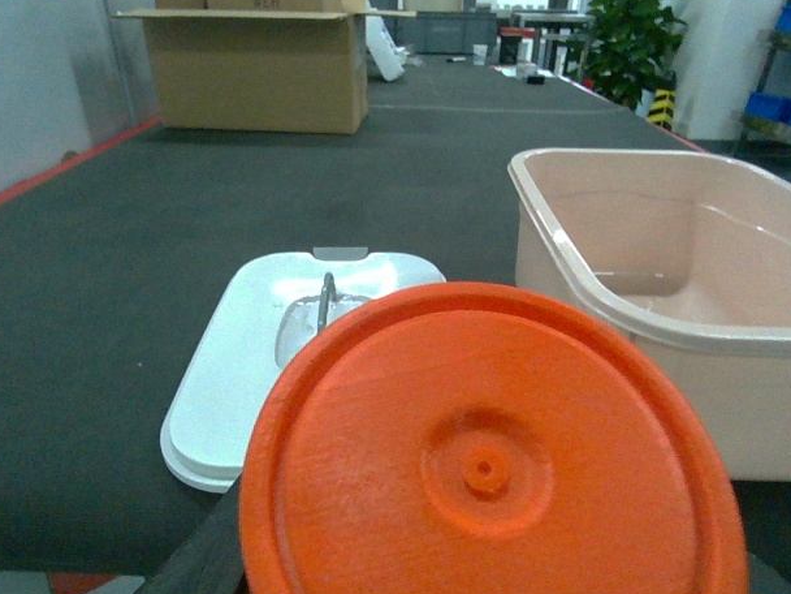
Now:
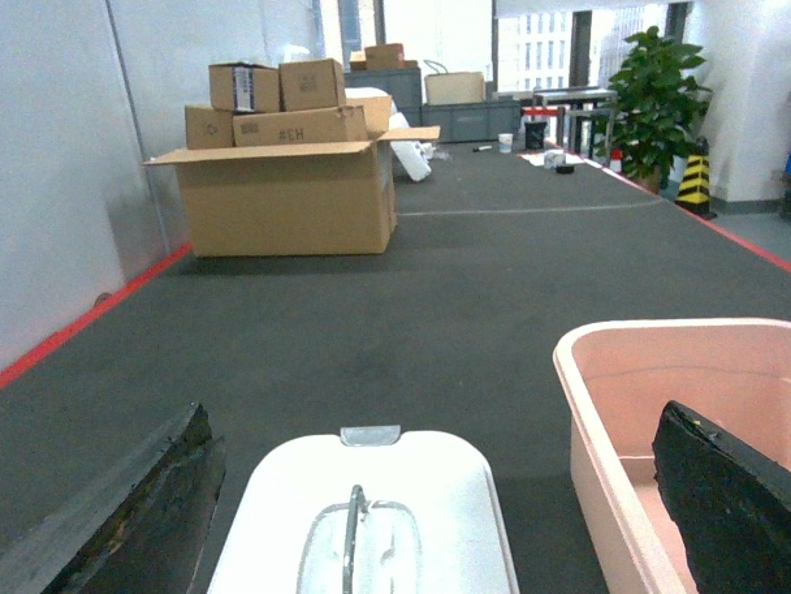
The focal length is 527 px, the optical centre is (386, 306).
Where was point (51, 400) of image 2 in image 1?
[29, 228]
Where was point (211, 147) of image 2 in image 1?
[181, 8]
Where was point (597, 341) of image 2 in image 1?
[548, 161]
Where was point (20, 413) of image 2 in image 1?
out of view
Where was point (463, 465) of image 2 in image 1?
[422, 275]
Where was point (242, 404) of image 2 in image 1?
[219, 235]
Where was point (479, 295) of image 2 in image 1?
[444, 168]
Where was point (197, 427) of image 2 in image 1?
on the gripper
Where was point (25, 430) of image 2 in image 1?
[7, 247]
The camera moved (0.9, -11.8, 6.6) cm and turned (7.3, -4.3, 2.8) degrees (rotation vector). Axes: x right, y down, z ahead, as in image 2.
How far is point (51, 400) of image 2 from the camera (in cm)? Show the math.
Match in image 1: (29, 228)
Lens distortion: small
Corrected for the turn = (29, 228) rotated by (-7.3, 4.3, -2.8) degrees = (85, 313)
Disparity in y = 313 - 400 = -87 px
Pixels from centre = 313 - 306 = 7 px
Depth = (focal length * move down - pixels from centre * move ahead) / disparity = (527 * (-11.8) - 7 * 6.6) / (-87) = (-6218.6 - 46.2) / (-87) = -6264.8 / (-87) = 72.0 cm
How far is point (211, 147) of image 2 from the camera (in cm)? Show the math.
Match in image 1: (181, 8)
Lens distortion: small
Corrected for the turn = (181, 8) rotated by (-7.3, 4.3, -2.8) degrees = (224, 106)
Disparity in y = 106 - 147 = -41 px
Pixels from centre = 106 - 306 = -200 px
Depth = (focal length * move down - pixels from centre * move ahead) / disparity = (527 * (-11.8) - (-200) * 6.6) / (-41) = (-6218.6 - (-1320)) / (-41) = -4898.6 / (-41) = 119.5 cm
